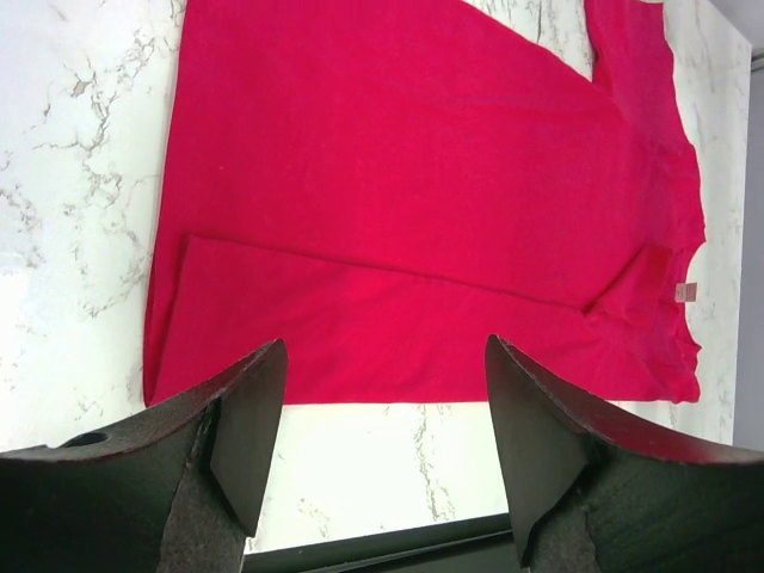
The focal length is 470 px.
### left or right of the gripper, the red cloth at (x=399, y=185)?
right

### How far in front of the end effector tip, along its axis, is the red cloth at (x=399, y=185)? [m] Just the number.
0.224

